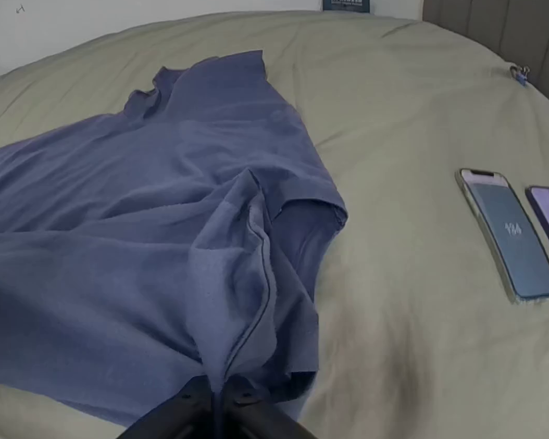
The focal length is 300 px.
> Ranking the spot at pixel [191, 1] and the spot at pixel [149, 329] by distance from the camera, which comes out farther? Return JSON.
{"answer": "spot at pixel [191, 1]"}
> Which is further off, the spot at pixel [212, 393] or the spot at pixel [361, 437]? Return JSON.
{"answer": "spot at pixel [361, 437]"}
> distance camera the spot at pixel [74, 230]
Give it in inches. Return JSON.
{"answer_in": 8.0}
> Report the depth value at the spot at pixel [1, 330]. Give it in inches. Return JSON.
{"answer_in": 5.6}
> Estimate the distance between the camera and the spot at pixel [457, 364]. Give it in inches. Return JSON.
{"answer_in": 6.0}
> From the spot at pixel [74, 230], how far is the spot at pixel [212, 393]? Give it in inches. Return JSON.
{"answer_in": 7.4}
